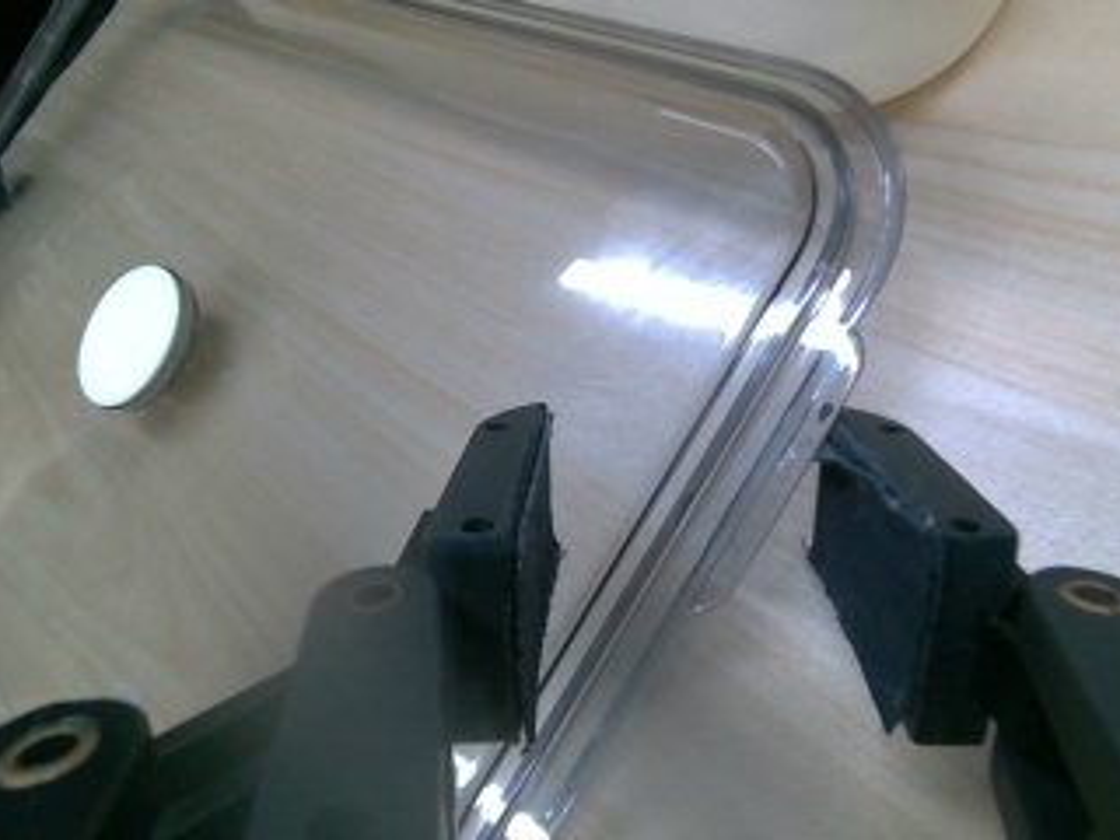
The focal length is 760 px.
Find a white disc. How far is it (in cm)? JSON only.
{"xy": [138, 334], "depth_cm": 18.9}
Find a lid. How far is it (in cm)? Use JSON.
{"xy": [488, 208], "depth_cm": 16.3}
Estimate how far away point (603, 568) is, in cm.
12.2
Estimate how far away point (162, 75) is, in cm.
25.3
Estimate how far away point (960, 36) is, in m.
0.12
